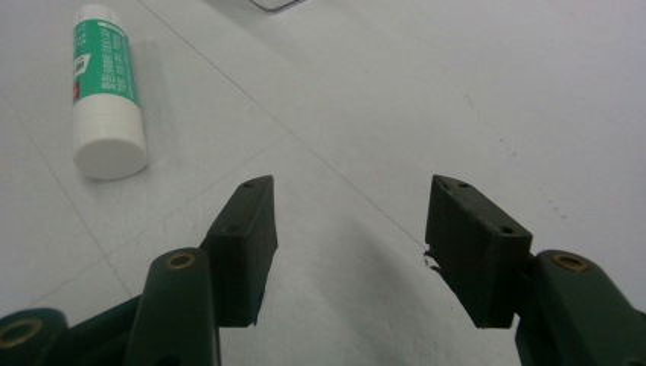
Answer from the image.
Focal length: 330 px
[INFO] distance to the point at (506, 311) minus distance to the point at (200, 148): -8.2 cm
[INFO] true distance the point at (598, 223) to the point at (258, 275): 14.8 cm
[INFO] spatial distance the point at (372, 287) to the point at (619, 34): 24.0 cm
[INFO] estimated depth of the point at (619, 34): 21.6 cm
